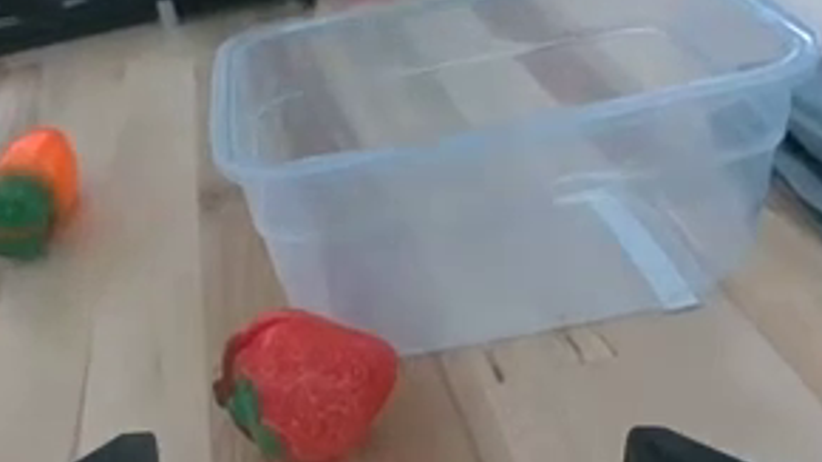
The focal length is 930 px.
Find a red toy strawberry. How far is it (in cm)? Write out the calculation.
Pixel: (307, 381)
Endpoints: (224, 359), (376, 416)
Size in the image = sqrt((376 - 224)^2 + (416 - 359)^2) = 162 px
Physical size: about 4.6 cm
Depth = focal length * physical size / size in the image = 930 * 4.6 / 162 = 26.4 cm
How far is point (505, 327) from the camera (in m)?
0.30
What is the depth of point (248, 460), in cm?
28.3
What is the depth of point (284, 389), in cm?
25.4
